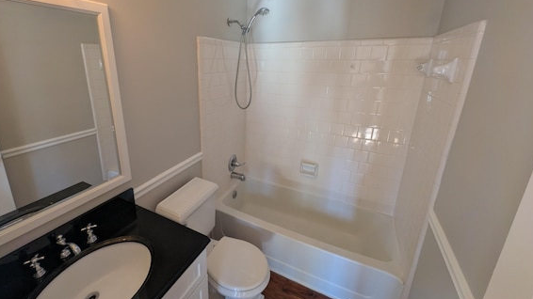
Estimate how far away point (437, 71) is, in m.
1.260
